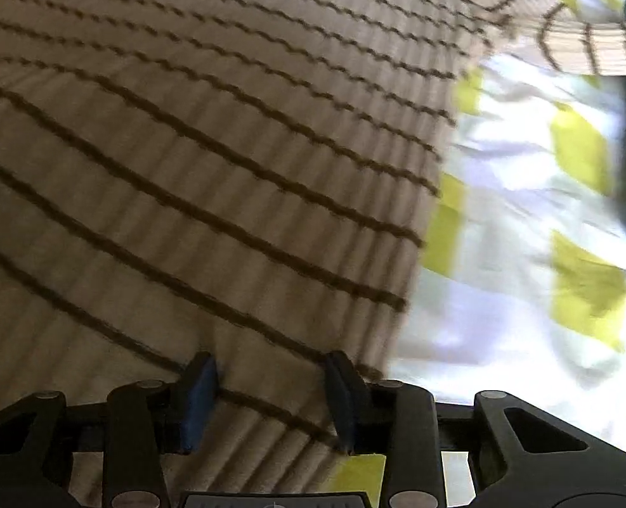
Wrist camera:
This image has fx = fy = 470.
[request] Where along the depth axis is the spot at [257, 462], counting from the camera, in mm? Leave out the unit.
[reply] 147
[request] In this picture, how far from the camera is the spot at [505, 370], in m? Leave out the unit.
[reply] 0.187
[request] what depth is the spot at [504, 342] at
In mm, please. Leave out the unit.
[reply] 192
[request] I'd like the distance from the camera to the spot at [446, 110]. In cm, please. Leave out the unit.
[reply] 23.6
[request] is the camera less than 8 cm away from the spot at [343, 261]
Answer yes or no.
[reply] no
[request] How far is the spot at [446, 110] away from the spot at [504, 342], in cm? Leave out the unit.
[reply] 12.3
